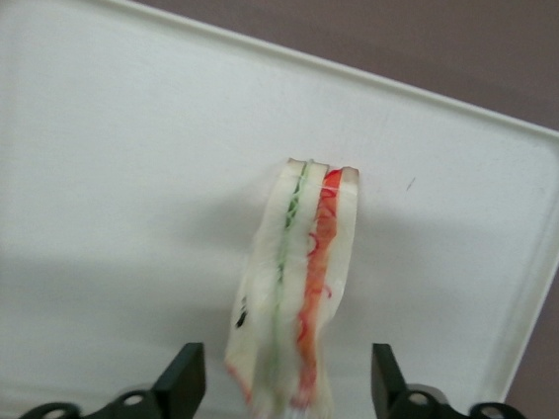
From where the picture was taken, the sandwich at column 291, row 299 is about 7.3 inches away.
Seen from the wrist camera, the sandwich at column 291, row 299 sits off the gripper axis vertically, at 0.7 inches up.
